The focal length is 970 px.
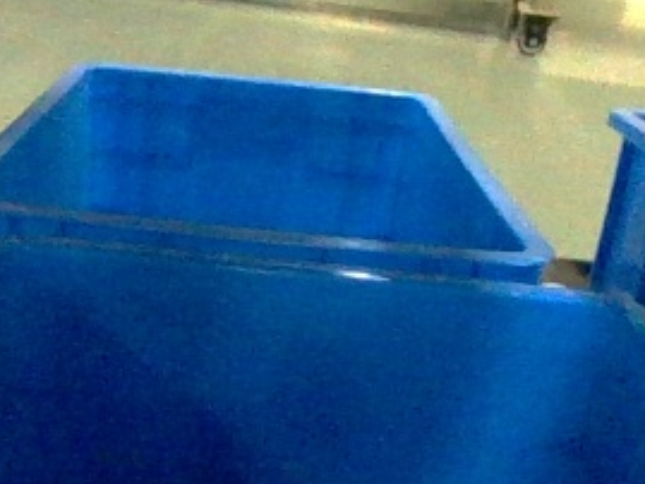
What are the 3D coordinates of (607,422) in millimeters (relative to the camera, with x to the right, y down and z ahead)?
(131, 85, 457)

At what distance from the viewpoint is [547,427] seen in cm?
48.5

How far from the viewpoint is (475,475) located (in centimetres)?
49.5

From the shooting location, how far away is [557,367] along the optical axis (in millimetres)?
477

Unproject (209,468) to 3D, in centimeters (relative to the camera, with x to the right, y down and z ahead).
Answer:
(-5.8, 11.7, 49.0)

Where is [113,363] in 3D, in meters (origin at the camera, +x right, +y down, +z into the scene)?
(-0.103, 0.060, 0.468)

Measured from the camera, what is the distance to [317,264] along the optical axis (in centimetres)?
46.7

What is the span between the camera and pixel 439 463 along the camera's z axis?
1.622ft

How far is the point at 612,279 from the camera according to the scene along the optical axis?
87.0 centimetres

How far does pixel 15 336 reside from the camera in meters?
0.451

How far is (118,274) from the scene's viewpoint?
1.490ft

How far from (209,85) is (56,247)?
44.1cm

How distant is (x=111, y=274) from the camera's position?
45.4 cm
